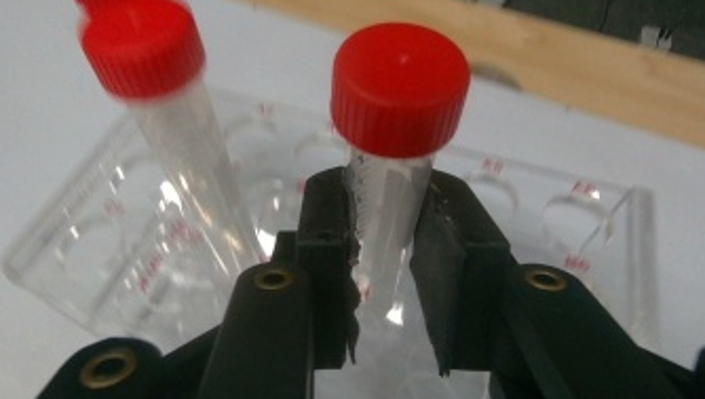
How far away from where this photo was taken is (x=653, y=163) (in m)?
0.221

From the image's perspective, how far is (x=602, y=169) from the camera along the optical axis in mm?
219

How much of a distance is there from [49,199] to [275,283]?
19.4cm

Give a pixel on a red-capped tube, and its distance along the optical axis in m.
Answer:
[395,157], 0.058 m

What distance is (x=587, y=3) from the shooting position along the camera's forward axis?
1310mm

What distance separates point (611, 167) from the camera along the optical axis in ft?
0.720

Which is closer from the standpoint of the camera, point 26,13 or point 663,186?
point 663,186

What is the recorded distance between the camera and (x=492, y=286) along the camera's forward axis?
76 millimetres

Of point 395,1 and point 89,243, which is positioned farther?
point 395,1

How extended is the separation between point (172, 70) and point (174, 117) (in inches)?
0.47

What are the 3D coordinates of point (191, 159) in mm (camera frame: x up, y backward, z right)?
(9, -103, -37)

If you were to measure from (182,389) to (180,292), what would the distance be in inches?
5.11

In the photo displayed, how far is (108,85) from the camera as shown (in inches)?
3.24

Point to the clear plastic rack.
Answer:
(619, 237)

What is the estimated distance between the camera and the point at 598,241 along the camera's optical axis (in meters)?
0.199

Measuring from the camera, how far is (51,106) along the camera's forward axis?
248 mm

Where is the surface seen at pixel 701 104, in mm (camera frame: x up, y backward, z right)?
(55, -266, 200)

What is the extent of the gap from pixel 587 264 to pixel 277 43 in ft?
0.671

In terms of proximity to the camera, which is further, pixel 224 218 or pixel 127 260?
pixel 127 260
